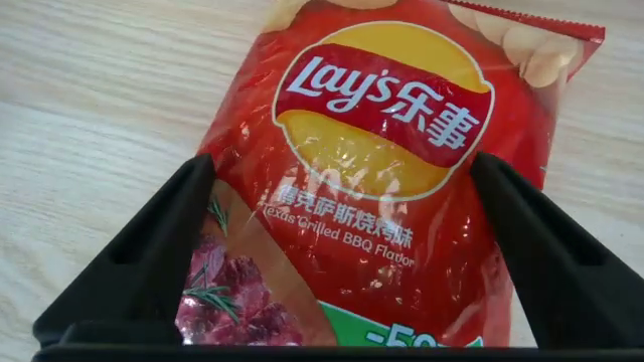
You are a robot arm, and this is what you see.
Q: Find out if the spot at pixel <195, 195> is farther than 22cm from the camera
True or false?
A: False
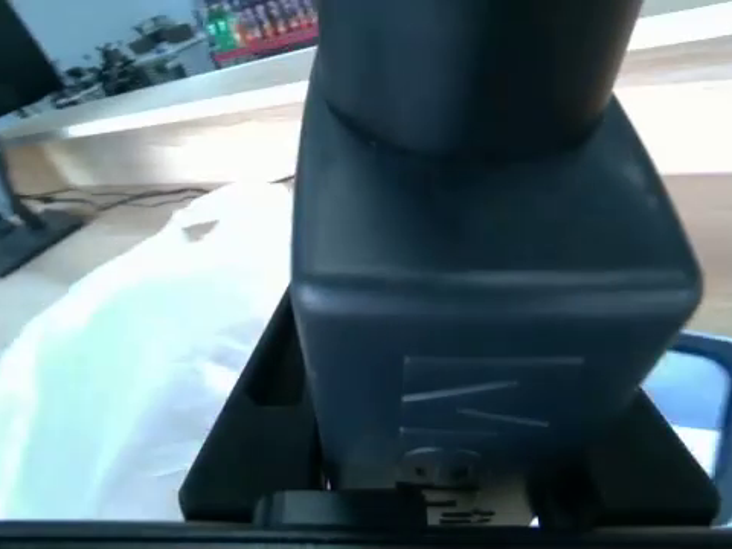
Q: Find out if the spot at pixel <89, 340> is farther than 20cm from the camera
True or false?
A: True
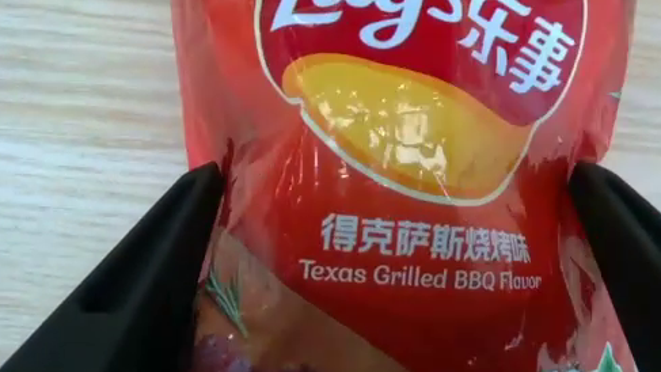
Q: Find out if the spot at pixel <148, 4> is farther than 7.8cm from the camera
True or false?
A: True
